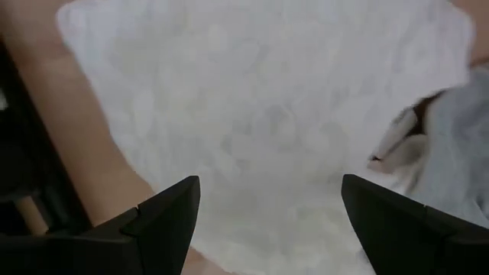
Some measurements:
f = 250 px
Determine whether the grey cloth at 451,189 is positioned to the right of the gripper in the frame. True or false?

True.

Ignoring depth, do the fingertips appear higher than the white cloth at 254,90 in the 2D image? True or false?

False.

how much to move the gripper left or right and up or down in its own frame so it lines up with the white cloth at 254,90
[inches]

Left: 0.2 in, then up: 1.0 in.

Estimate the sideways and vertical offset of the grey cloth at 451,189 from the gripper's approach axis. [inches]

Right: 7.4 in, then down: 2.8 in.

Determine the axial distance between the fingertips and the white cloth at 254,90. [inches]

4.2 in.

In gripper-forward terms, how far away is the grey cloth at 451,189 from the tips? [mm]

111 mm.

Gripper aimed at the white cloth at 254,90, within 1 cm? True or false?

False.

